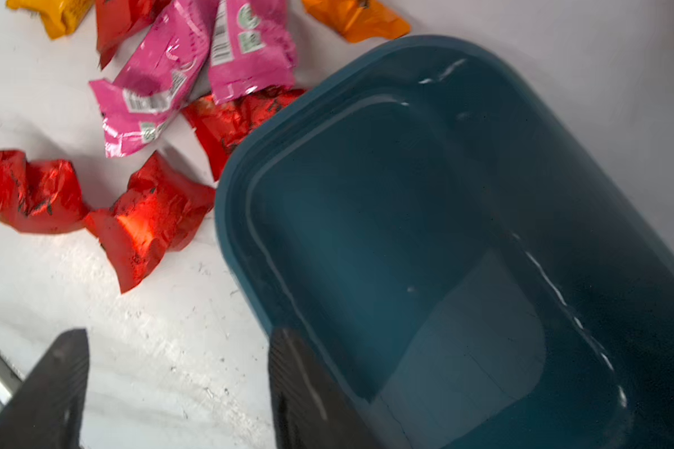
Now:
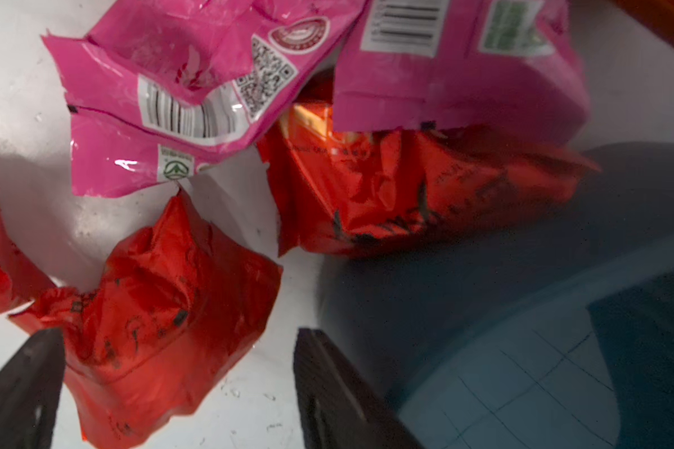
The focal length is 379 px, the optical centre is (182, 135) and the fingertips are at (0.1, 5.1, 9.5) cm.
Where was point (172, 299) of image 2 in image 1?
[150, 185]
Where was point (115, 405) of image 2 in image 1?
[128, 238]
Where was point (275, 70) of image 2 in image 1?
[178, 80]
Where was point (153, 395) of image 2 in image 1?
[150, 235]
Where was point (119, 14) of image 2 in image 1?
[121, 75]
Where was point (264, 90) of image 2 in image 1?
[175, 88]
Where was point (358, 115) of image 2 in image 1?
[222, 93]
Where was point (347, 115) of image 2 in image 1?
[219, 95]
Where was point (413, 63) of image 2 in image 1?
[229, 65]
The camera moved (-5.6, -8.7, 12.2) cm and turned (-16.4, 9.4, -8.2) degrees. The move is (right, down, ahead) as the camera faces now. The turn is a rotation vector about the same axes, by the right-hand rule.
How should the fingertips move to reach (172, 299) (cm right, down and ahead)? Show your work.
Same point in image 1: (150, 185)
Lens distortion: small
Corrected for the turn = (150, 185) rotated by (16.4, -9.4, 8.2) degrees = (86, 66)
Shift in y = 66 − 299 = -233 px
Pixels from centre = 66 − 135 = -69 px
Depth = (focal length × move down − pixels from centre × move ahead) ÷ shift = (379 × (-8.7) − (-69) × 12.2) ÷ (-233) = (-3297.3 − (-841.8)) ÷ (-233) = -2455.5 ÷ (-233) = 10.5 cm
Right of the camera ≈ -0.3 cm
Down from the camera ≈ 4.3 cm
Offset = (right, down, depth) − fingertips = (-0.3, 4.3, 10.5) − (0.1, 5.1, 9.5) = (-0.4, -0.8, 1.0) cm
Between the fingers? maybe
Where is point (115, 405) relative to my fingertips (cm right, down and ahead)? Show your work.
Same point in image 1: (128, 238)
Lens distortion: small
Corrected for the turn = (128, 238) rotated by (16.4, -9.4, 8.2) degrees = (58, 116)
Shift in y = 116 − 405 = -289 px
Pixels from centre = 116 − 135 = -19 px
Depth = (focal length × move down − pixels from centre × move ahead) ÷ shift = (379 × (-8.7) − (-19) × 12.2) ÷ (-289) = (-3297.3 − (-231.8)) ÷ (-289) = -3065.5 ÷ (-289) = 10.6 cm
Right of the camera ≈ -1.9 cm
Down from the camera ≈ 7.1 cm
Offset = (right, down, depth) − fingertips = (-1.9, 7.1, 10.6) − (0.1, 5.1, 9.5) = (-2.0, 2.0, 1.1) cm
Between the fingers? no
